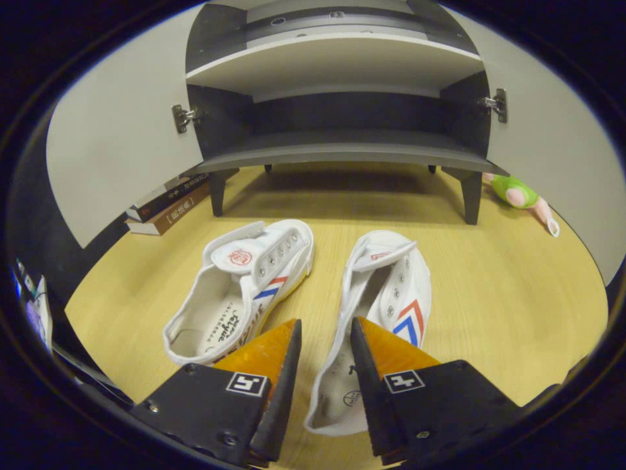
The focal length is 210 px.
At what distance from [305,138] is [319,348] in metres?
0.345

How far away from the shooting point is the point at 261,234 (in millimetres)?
224

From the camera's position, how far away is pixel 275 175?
1.660 ft

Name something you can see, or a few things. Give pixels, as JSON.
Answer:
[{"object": "wooden table", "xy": [506, 300]}]

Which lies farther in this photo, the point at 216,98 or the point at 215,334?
the point at 216,98

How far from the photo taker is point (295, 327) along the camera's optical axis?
0.427 ft

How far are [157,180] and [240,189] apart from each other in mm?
252

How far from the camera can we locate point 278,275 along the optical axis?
17.8 cm

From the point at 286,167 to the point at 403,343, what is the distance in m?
0.551

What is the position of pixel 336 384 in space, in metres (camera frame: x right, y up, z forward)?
(0.017, -0.125, 0.117)

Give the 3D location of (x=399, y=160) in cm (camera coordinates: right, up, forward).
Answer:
(10.0, 9.9, 21.5)

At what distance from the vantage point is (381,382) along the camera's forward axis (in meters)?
0.063

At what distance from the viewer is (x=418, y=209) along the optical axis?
32.6 cm

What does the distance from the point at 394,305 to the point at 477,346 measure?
119 millimetres

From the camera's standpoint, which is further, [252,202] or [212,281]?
[252,202]

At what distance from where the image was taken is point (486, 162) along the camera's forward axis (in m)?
0.190

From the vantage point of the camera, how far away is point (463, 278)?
0.200 m

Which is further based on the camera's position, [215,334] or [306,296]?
[306,296]
